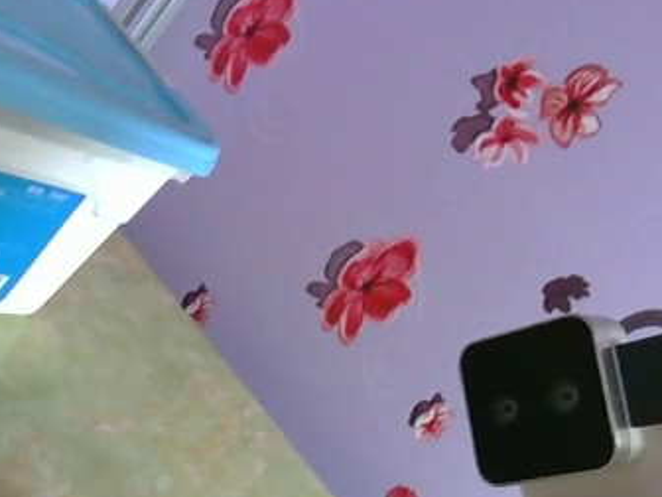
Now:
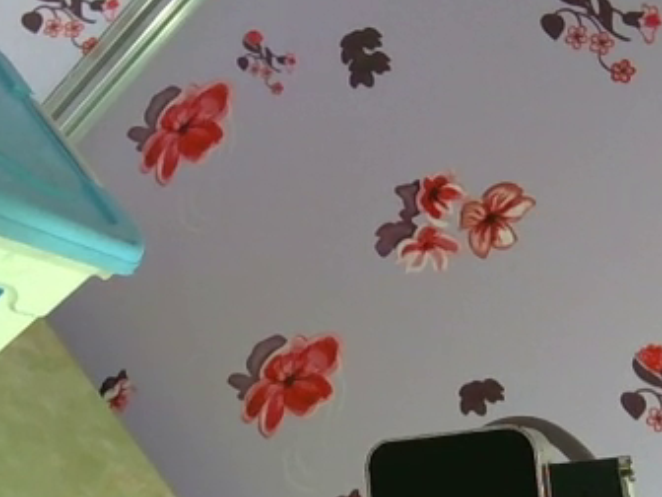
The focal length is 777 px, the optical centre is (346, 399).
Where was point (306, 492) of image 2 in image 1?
[388, 397]
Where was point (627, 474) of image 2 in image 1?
moved
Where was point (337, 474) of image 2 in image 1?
[419, 378]
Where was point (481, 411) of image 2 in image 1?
[565, 308]
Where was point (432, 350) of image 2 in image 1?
[513, 247]
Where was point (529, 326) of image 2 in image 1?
[615, 217]
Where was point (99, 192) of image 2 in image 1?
[172, 93]
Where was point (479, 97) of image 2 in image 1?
out of view
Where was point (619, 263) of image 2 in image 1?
out of view
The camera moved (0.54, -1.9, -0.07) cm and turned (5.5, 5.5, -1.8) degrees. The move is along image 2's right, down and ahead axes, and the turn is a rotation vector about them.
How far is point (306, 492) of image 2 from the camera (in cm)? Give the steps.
Match in image 1: (388, 397)
Lens distortion: small
Without the rotation = (388, 397) rotated by (-5.5, -5.5, 1.8) degrees = (312, 472)
Parallax in y = 472 - 492 = -20 px
Pixels from centre = 472 - 399 = 73 px
Depth = (focal length * move down - pixels from centre * move ahead) / parallax = (777 * (-1.9) - 73 * (-0.07)) / (-20) = (-1476.3 - (-5.11)) / (-20) = -1471.19 / (-20) = 73.6 cm
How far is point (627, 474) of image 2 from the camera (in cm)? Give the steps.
Match in image 1: it moved, so can't triangulate
Depth by eye ~ 18.2 cm
